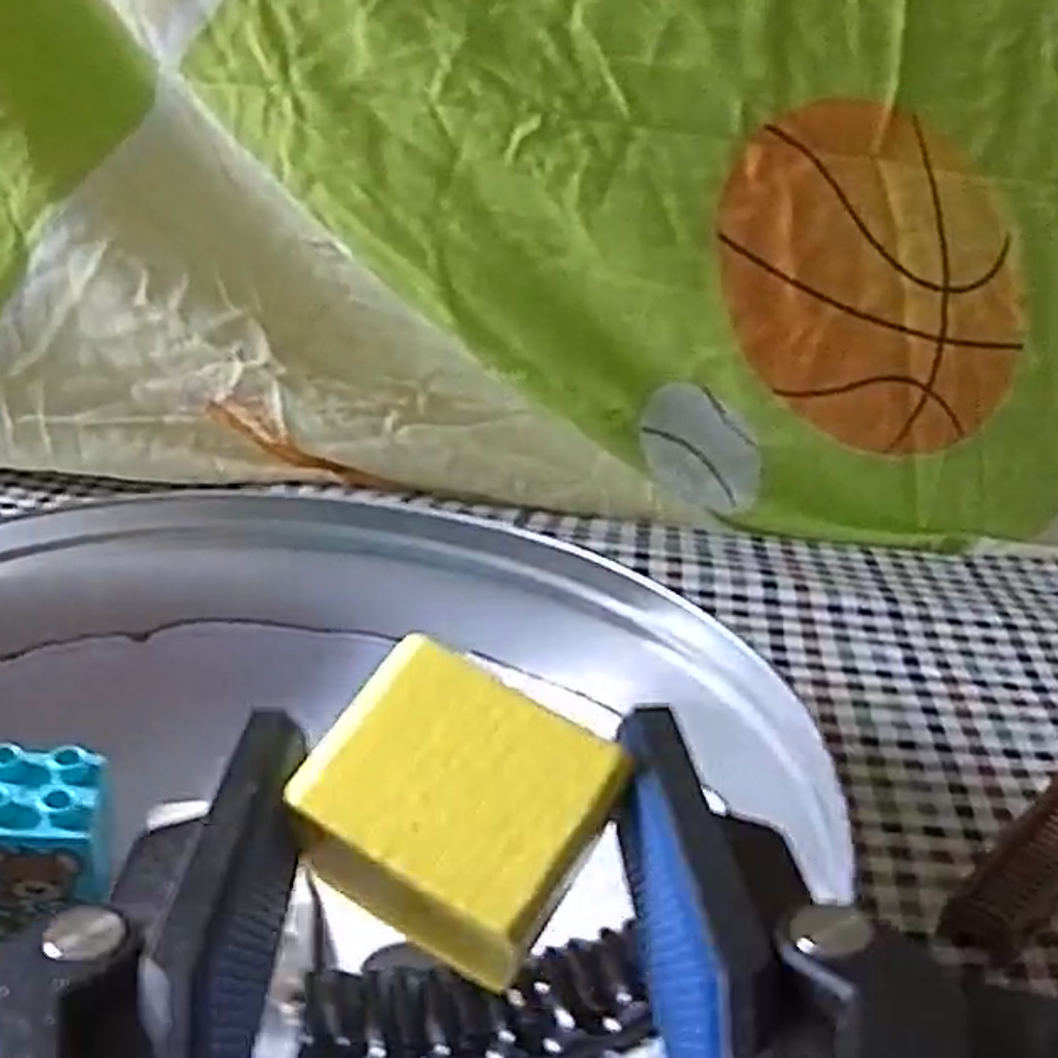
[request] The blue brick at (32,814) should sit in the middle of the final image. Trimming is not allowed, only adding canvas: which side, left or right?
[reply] left
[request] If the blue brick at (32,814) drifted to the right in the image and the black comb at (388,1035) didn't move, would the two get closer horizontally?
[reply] yes
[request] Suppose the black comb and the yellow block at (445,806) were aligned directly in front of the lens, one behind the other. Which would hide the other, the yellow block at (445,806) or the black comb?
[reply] the yellow block
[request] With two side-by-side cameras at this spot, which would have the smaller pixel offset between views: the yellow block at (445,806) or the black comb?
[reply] the black comb
